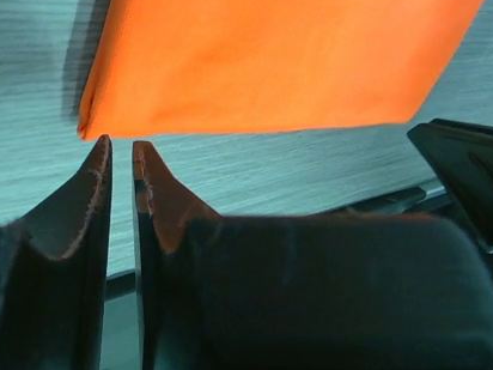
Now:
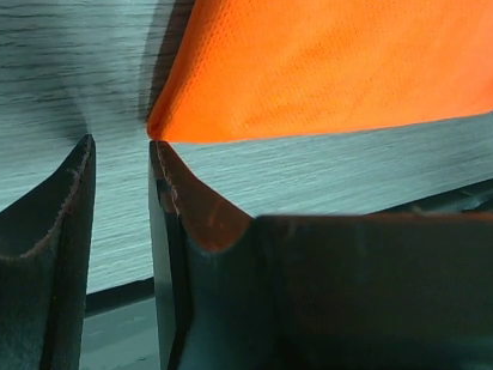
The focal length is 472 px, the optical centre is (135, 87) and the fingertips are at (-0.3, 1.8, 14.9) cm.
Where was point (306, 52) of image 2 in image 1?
[201, 56]
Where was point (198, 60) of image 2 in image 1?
[112, 61]
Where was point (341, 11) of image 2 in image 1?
[225, 23]
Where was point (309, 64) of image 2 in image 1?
[205, 66]
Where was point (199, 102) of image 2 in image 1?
[116, 98]
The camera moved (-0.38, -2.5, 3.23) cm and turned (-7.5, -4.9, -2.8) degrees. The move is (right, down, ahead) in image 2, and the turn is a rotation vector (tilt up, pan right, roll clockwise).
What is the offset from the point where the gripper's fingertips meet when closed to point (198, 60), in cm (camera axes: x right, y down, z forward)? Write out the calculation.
In image 1: (112, 61)
Lens distortion: small
Without the rotation = (112, 61) rotated by (7.5, 4.9, 2.8) degrees = (155, -2)
Parallax in y = -2 − 60 = -62 px
Pixels from centre = -2 − 87 = -89 px
Depth = (focal length × move down − pixels from centre × move ahead) ÷ parallax = (472 × (-2.5) − (-89) × 3.23) ÷ (-62) = (-1180 − (-287.47)) ÷ (-62) = -892.53 ÷ (-62) = 14.4 cm
Right of the camera = (x − centre x) × depth ÷ focal length = (198 − 135) × 14.4 ÷ 472 = 1.9 cm
Down from the camera = (y − centre y) × depth ÷ focal length = (60 − 87) × 14.4 ÷ 472 = -0.8 cm
Offset = (right, down, depth) − fingertips = (1.9, -0.8, 14.4) − (-0.3, 1.8, 14.9) = (2.2, -2.6, -0.5) cm
Between the fingers? no
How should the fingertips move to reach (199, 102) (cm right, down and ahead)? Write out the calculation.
In image 1: (116, 98)
Lens distortion: small
Without the rotation = (116, 98) rotated by (7.5, 4.9, 2.8) degrees = (157, 36)
Parallax in y = 36 − 102 = -66 px
Pixels from centre = 36 − 87 = -51 px
Depth = (focal length × move down − pixels from centre × move ahead) ÷ parallax = (472 × (-2.5) − (-51) × 3.23) ÷ (-66) = (-1180 − (-164.73)) ÷ (-66) = -1015.27 ÷ (-66) = 15.4 cm
Right of the camera = (x − centre x) × depth ÷ focal length = (199 − 135) × 15.4 ÷ 472 = 2.1 cm
Down from the camera = (y − centre y) × depth ÷ focal length = (102 − 87) × 15.4 ÷ 472 = 0.5 cm
Offset = (right, down, depth) − fingertips = (2.1, 0.5, 15.4) − (-0.3, 1.8, 14.9) = (2.4, -1.3, 0.5) cm
Between the fingers? maybe
